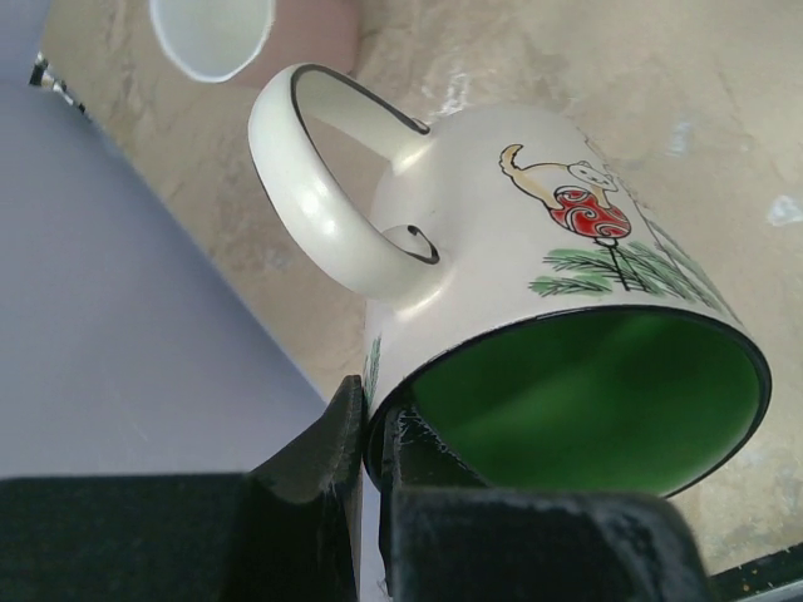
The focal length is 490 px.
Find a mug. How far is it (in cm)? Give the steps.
Location: (241, 43)
Endpoints: (159, 43), (358, 43)
Size in pixels = 358 − 159 = 199 px
Real size ≈ 12.0 cm
Distance from the camera = focal length × real size / size in pixels = 490 × 12.0 / 199 = 29.5 cm
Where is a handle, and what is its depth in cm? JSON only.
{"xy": [328, 226], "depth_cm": 9.7}
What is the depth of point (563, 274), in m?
0.100
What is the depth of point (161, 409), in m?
0.360
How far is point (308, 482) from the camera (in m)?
0.072
